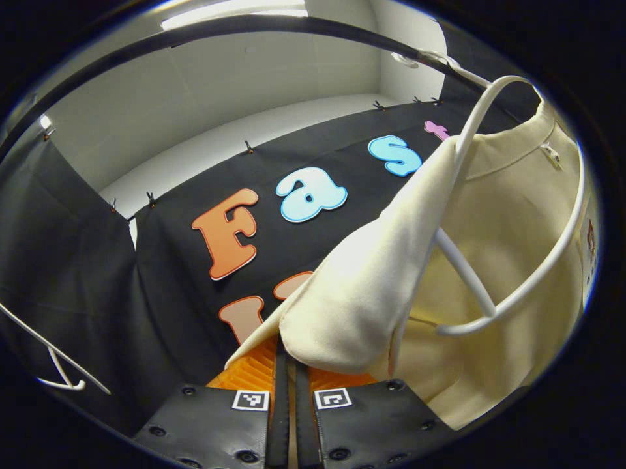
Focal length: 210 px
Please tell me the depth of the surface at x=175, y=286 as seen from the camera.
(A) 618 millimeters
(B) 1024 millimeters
(A)
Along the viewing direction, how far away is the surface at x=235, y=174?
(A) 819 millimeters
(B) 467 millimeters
(A)
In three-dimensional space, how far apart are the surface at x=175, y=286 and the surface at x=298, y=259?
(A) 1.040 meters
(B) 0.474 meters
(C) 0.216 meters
(B)
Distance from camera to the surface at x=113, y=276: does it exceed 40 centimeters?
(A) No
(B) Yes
(B)
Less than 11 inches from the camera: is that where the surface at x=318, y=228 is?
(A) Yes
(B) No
(B)
